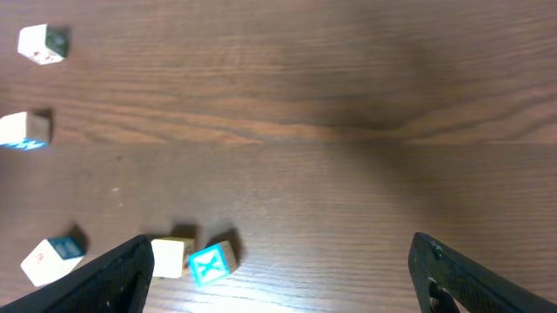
**What distance is the spot at (317, 257) from the camera at in cm?**
26.5 centimeters

**how far away is the spot at (43, 186) from the camera in this shot
(Unit: cm)**
31.3 centimeters

**Depth order question: does the spot at (525, 61) come after the spot at (50, 126) going away from the camera?**
no

**Estimate depth: the spot at (399, 77). (Unit: cm)**
29.1 centimeters

**Estimate the camera's range to the spot at (250, 156). (Unit: cm)**
29.3 centimeters

**How far does the spot at (342, 221) lie from the point of view of this shot in cm?**
26.9 centimeters

